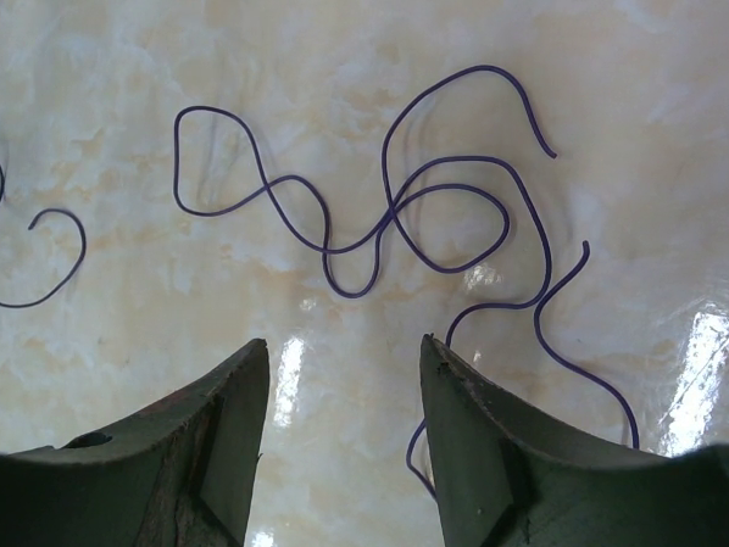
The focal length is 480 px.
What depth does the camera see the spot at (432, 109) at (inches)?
7.4 inches
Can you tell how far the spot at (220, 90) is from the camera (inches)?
9.0 inches
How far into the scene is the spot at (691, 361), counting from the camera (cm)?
15.6 centimeters
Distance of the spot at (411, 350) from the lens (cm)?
19.3 centimeters
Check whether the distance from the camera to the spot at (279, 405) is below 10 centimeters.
no
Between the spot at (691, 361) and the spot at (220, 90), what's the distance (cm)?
22.4 centimeters
